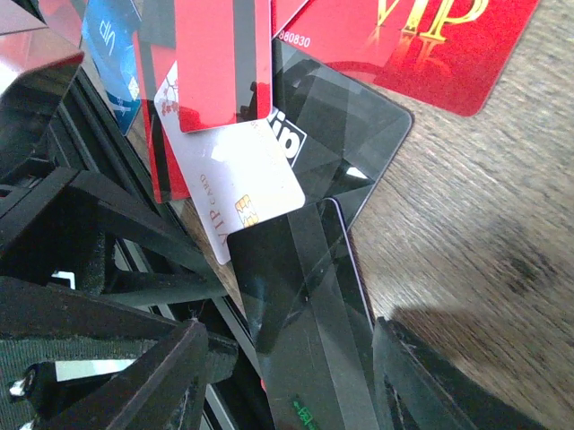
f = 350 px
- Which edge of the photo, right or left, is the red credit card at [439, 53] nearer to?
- right
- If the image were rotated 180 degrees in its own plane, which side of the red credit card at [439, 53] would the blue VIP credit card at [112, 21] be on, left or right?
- right
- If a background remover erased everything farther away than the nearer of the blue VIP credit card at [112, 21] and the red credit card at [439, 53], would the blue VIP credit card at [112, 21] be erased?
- yes
